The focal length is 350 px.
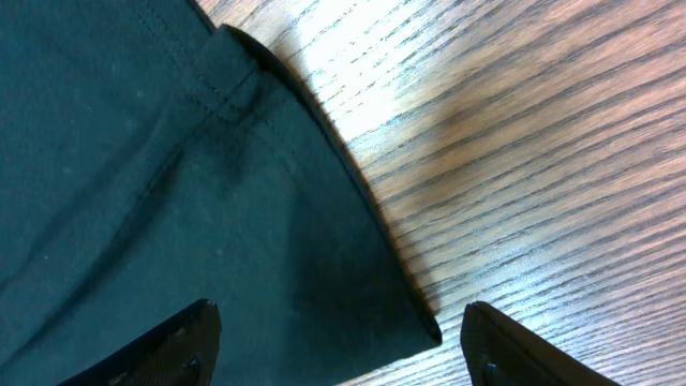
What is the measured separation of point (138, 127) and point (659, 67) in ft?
0.615

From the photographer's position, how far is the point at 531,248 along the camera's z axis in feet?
0.421

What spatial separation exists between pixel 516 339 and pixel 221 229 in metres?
0.121

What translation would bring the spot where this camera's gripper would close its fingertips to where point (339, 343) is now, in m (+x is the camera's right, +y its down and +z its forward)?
(0.000, 0.034, 0.063)

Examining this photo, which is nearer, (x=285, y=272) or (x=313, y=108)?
(x=313, y=108)

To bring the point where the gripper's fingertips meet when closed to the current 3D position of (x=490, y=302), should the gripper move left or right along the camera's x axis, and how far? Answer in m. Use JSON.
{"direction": "right", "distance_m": 0.060}

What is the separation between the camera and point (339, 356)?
160 mm

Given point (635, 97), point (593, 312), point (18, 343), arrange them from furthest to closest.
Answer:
point (18, 343) > point (593, 312) > point (635, 97)

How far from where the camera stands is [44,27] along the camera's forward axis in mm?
143

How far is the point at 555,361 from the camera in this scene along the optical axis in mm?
61

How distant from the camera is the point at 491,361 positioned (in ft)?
0.259

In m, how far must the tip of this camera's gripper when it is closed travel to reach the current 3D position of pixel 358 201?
0.052

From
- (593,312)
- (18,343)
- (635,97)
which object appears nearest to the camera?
(635,97)

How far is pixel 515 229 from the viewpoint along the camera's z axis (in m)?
0.128

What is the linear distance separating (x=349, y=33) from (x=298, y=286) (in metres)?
0.104

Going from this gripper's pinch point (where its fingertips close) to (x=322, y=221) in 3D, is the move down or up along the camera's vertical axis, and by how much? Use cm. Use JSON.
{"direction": "up", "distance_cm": 2.3}

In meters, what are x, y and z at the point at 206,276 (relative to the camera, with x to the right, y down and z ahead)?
(-0.062, 0.039, 0.161)

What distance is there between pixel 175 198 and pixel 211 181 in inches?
0.81

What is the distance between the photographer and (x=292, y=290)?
15.4cm

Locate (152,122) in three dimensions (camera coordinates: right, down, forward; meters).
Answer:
(-0.078, -0.029, 0.145)

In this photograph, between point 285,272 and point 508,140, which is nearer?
point 508,140

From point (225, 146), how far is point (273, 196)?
0.028 meters

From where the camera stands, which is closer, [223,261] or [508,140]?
[508,140]

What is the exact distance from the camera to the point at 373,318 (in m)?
0.150

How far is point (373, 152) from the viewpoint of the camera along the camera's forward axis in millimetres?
130

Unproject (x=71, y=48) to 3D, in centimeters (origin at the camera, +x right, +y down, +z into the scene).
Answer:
(-11.2, -5.9, 14.3)

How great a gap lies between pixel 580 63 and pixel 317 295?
0.423 feet
